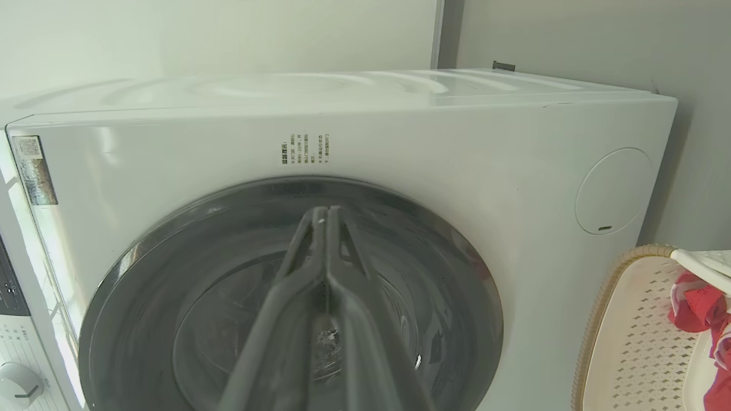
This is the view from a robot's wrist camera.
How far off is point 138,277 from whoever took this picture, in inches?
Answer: 15 inches.
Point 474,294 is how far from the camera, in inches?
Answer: 18 inches.
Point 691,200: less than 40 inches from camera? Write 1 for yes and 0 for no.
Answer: 1
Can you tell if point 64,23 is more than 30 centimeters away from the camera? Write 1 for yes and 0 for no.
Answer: 1
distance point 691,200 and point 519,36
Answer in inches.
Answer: 18 inches.
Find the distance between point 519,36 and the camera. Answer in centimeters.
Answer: 76 centimeters.
